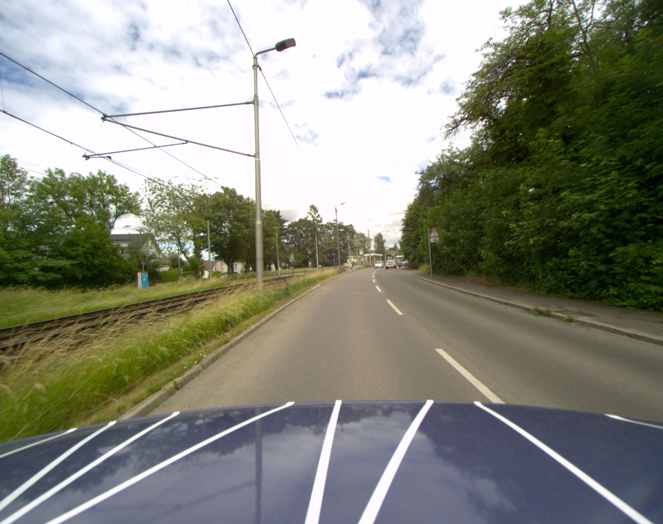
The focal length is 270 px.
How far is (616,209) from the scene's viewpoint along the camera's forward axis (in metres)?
6.26

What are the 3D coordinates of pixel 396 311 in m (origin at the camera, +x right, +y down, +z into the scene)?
(2.09, 1.59, 8.54)

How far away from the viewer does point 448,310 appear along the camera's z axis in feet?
28.1

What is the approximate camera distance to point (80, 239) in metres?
31.6

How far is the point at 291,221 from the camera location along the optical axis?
79525 mm

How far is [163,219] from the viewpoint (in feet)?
83.0

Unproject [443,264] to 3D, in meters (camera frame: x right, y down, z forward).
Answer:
(8.55, 0.22, 20.34)

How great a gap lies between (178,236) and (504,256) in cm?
2581

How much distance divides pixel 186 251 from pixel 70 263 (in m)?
10.8

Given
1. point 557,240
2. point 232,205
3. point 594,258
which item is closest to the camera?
point 594,258

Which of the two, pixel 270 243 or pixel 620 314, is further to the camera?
pixel 270 243

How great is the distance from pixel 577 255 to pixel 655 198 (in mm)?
2055

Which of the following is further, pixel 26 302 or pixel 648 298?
pixel 26 302

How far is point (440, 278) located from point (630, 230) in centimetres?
1309

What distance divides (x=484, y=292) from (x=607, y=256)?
4596 millimetres

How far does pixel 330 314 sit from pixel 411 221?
100 ft

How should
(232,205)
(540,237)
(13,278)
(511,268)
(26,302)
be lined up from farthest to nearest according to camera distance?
(232,205) → (13,278) → (26,302) → (511,268) → (540,237)

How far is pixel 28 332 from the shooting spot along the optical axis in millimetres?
10040

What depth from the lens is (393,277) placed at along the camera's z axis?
2455 centimetres

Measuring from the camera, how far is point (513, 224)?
10.2 m

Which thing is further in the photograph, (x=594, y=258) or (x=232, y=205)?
(x=232, y=205)

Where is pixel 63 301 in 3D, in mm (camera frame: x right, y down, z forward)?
(-15231, 2265, 15855)

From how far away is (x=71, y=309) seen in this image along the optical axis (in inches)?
559
